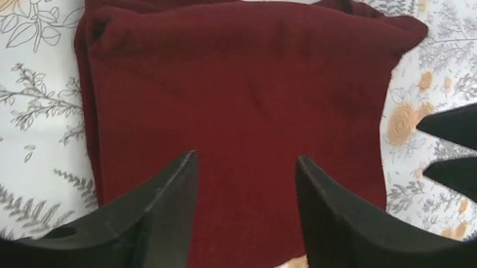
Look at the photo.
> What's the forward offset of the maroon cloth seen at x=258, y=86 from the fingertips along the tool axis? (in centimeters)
9.8
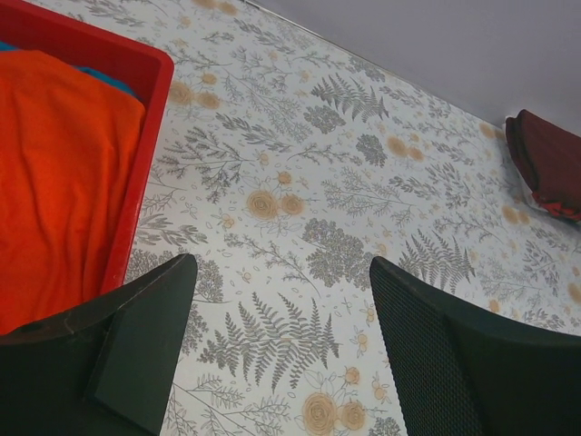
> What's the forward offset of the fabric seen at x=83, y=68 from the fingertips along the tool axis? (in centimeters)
27.4
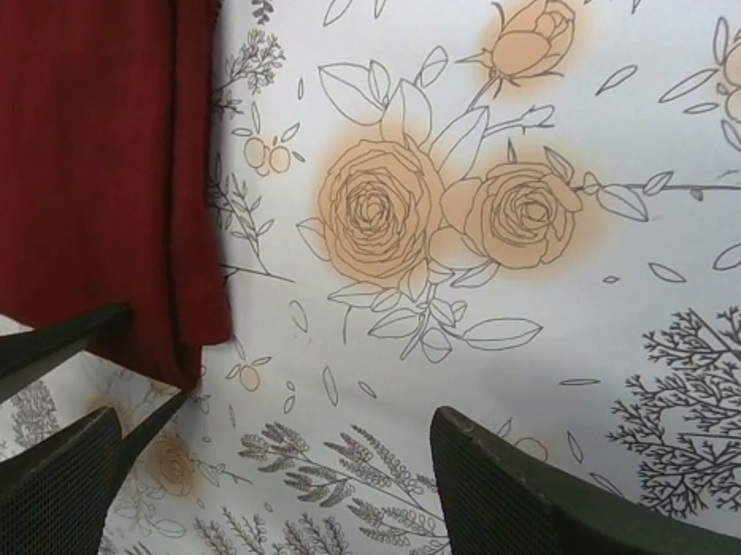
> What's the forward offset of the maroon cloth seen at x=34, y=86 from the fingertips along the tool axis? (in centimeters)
13.9
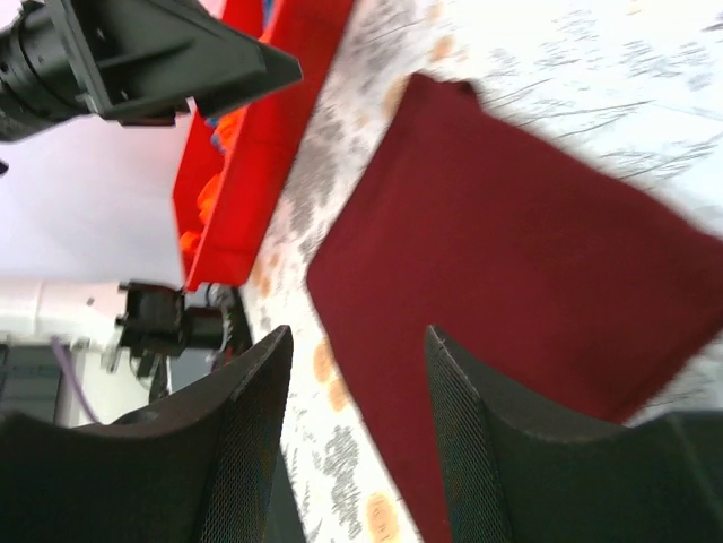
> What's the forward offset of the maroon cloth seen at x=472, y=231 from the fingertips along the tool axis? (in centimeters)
9.9
